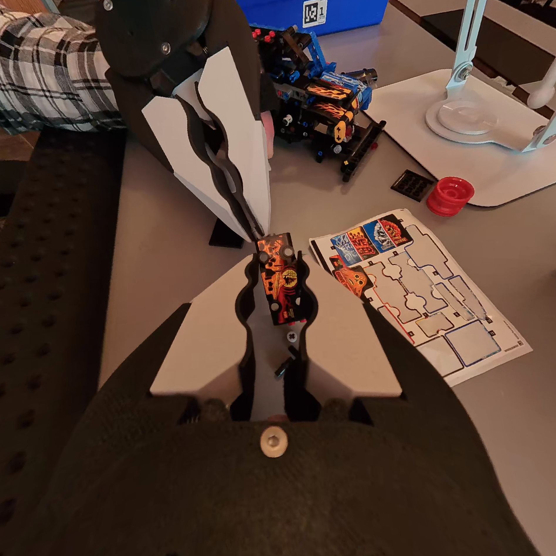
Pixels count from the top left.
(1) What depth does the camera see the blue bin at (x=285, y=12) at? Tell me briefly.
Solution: Roughly 377 millimeters from the viewpoint.
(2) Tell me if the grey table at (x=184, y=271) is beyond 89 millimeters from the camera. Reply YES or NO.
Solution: YES
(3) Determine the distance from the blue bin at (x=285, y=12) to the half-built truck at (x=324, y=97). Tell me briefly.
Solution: 298 millimeters
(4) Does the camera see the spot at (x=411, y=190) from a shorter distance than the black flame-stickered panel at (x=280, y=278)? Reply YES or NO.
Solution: NO
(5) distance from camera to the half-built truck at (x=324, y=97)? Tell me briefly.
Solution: I'd estimate 223 millimeters.
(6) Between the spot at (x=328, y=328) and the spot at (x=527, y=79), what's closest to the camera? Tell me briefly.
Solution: Pretty sure it's the spot at (x=328, y=328).
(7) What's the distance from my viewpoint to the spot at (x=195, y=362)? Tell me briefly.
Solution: Approximately 70 millimeters.
